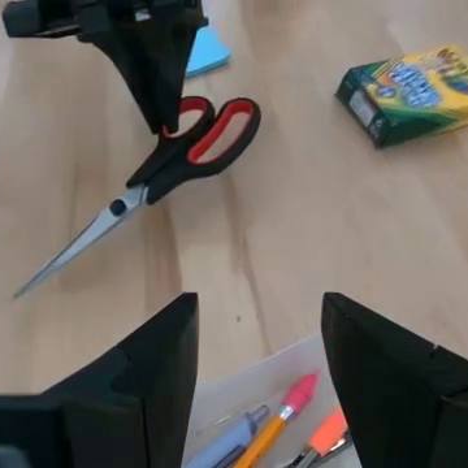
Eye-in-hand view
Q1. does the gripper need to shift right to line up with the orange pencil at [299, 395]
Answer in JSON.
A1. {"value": true}

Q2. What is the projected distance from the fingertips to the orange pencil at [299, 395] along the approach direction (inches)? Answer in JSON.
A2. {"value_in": 3.3}

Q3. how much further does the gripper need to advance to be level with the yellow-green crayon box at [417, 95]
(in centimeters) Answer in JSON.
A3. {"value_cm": 24.9}

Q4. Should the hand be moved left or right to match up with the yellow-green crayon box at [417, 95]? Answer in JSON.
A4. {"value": "right"}

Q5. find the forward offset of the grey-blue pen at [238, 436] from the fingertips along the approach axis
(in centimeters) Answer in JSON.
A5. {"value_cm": 6.8}

